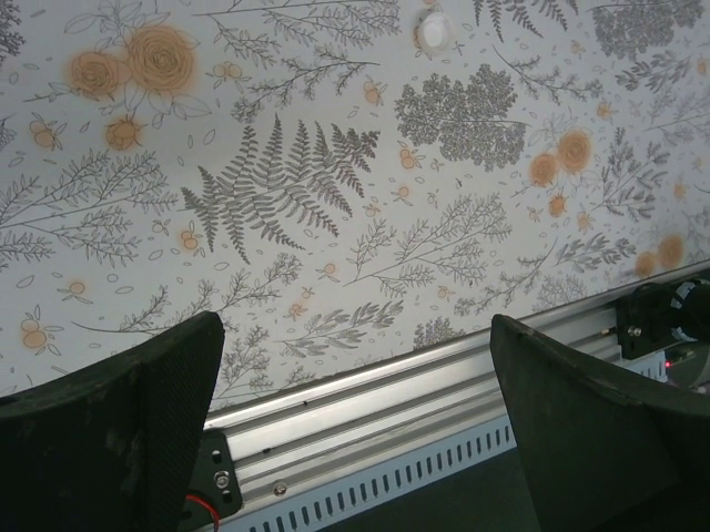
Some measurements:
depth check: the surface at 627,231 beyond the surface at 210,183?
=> yes
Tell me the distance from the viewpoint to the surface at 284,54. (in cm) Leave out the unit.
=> 31.6
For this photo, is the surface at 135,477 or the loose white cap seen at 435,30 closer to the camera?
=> surface at 135,477
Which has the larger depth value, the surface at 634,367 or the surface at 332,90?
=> surface at 634,367
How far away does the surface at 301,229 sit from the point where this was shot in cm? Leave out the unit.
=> 33.7
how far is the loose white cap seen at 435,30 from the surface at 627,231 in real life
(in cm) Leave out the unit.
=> 29.0
